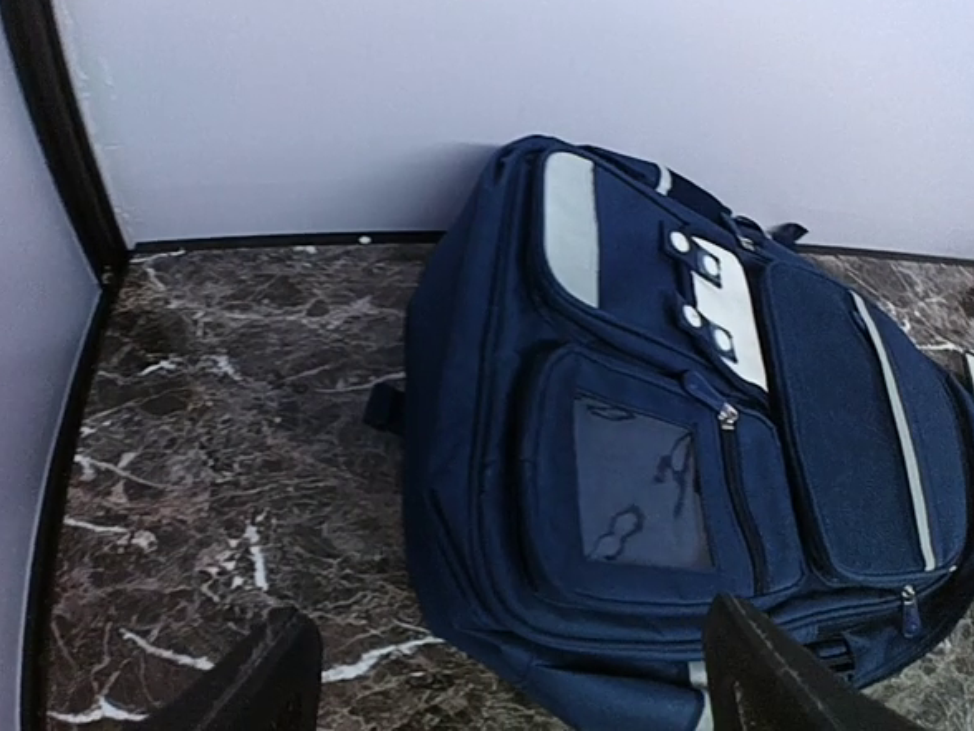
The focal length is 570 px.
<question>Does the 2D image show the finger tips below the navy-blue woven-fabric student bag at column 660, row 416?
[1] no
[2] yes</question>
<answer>2</answer>
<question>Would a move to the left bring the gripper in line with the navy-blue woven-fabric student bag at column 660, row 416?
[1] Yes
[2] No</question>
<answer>2</answer>
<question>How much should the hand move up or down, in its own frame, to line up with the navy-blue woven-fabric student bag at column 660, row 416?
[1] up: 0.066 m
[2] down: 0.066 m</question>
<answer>2</answer>
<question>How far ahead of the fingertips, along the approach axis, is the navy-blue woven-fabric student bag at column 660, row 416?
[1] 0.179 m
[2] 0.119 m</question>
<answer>1</answer>
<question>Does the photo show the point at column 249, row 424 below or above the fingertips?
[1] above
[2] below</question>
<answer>1</answer>
